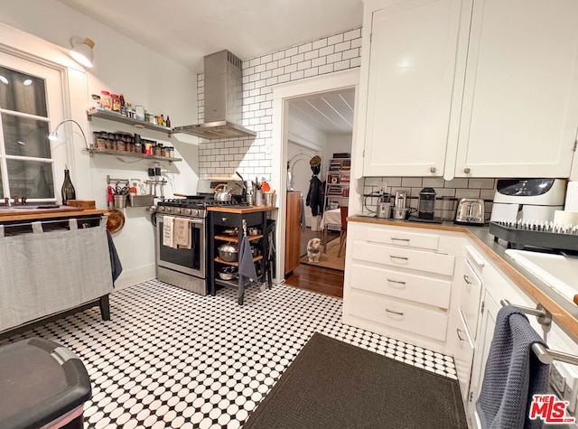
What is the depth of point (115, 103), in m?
2.333
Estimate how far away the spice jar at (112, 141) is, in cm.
236.2
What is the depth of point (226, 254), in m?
2.396
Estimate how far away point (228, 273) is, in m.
2.490
